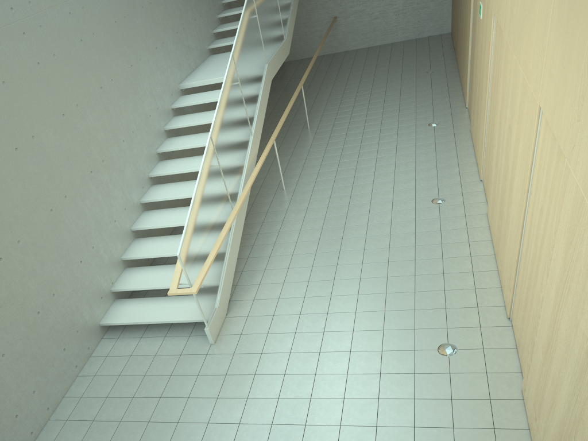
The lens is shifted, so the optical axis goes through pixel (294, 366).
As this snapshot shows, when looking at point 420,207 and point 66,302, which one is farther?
point 420,207

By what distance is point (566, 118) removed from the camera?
2.87 metres

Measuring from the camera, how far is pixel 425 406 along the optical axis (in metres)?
4.36

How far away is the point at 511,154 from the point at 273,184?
15.2 ft

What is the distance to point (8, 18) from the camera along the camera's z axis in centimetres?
476

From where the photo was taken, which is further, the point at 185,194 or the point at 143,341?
the point at 185,194

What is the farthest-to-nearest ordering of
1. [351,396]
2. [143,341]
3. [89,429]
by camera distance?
[143,341] → [89,429] → [351,396]

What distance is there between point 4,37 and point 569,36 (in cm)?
494

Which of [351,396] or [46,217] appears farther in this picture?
[46,217]

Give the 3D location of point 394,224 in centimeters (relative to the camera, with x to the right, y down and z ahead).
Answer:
(138, -194, 667)

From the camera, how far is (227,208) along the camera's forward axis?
6030 mm

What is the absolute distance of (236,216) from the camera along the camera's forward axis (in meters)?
6.29

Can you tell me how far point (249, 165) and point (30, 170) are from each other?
285 cm

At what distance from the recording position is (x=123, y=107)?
658 cm

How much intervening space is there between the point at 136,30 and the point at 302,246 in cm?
389

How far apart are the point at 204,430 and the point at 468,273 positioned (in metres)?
3.44

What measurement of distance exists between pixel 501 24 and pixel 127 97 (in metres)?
4.72

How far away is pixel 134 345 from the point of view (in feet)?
19.2

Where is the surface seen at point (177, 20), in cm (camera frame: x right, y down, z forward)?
(-193, -572, 808)

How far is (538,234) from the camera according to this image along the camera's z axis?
3.73 m

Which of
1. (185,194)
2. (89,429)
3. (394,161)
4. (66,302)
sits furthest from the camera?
(394,161)

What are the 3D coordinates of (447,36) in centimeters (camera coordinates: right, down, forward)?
(408, -876, 1295)

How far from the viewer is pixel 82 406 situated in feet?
17.2
